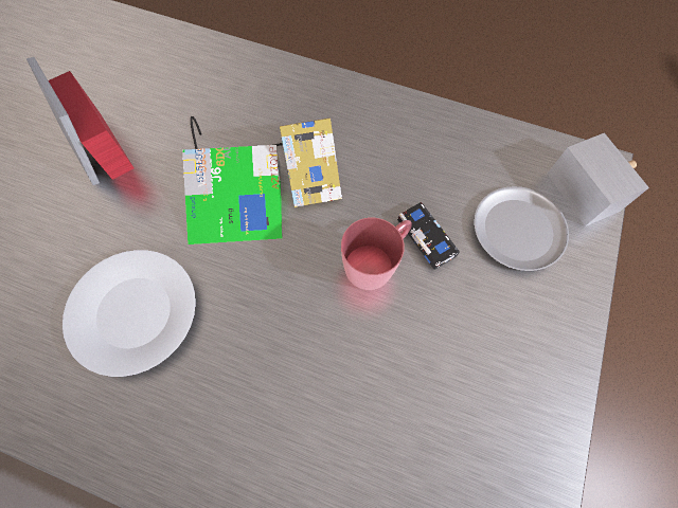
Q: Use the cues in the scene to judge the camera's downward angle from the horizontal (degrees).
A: About 67 degrees
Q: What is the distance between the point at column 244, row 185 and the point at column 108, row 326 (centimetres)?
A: About 28.1 cm
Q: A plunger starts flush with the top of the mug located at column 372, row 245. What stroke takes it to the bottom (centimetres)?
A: About 7.8 cm
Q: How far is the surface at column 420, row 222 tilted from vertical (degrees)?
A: About 90 degrees
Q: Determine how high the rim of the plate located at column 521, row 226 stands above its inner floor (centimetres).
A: About 0.9 cm
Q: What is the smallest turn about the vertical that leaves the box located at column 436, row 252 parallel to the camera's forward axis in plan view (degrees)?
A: About 32 degrees
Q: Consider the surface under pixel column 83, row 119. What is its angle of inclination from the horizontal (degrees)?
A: About 0 degrees
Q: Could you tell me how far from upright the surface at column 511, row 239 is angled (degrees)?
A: About 90 degrees
